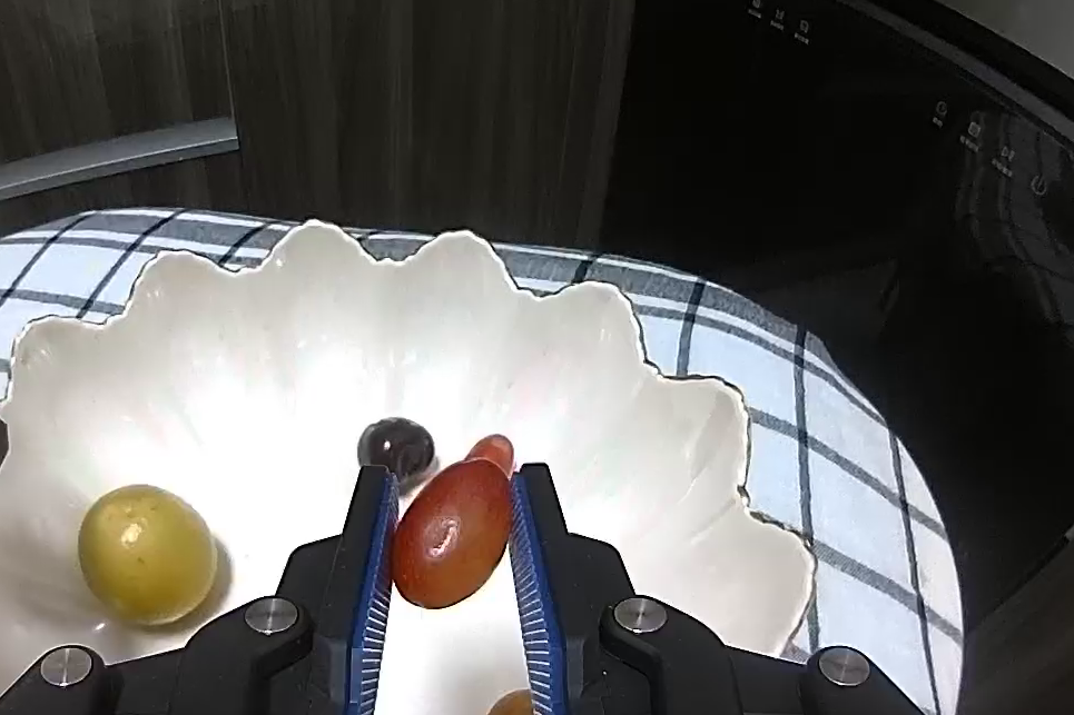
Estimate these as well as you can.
Which edge of the photo, left or right, is the white scalloped ceramic bowl at (234, 389) nearer to?

left

Within the frame, could more equal-width items be lined up side by side to the right of the yellow-green fruit at (148, 555) than to its left?

yes

Going by the picture, should the yellow-green fruit at (148, 555) be shifted right or left to make it less off-centre?

right

